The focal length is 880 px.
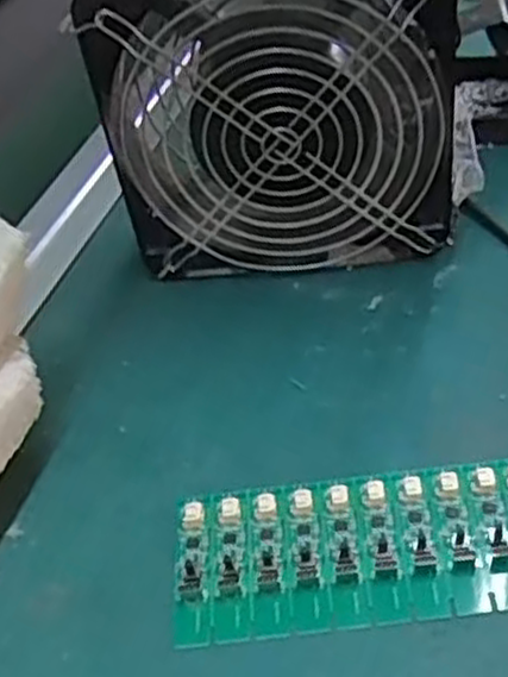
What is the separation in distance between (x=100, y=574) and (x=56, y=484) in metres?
0.049

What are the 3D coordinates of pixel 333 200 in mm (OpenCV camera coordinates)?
(36, -63, 402)

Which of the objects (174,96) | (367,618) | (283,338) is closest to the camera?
(367,618)

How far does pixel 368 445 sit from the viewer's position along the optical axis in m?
0.357

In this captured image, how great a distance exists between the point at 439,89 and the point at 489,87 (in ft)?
0.568

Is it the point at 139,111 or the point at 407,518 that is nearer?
the point at 407,518

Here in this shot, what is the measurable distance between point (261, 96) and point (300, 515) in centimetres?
17.2

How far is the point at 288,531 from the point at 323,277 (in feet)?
0.480

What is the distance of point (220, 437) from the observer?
36.9cm

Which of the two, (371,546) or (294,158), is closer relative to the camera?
(371,546)

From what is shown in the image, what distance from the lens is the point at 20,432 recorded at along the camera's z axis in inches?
13.39

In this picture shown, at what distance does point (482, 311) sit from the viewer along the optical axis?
40.2 cm

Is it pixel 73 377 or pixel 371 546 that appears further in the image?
pixel 73 377

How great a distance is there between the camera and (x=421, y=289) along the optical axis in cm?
41.7

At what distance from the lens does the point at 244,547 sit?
1.080ft

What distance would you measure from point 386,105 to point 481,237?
0.314ft

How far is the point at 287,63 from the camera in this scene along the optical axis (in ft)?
1.175

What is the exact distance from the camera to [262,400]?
0.382 meters

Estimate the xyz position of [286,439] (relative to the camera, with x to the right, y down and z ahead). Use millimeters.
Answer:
(13, 42, 363)

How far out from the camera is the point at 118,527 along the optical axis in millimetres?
346

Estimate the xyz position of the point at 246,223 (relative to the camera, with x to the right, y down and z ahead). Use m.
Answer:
(-0.003, -0.054, 0.414)

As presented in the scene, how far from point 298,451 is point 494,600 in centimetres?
9.9

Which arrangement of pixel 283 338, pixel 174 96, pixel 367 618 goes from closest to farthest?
pixel 367 618 < pixel 174 96 < pixel 283 338
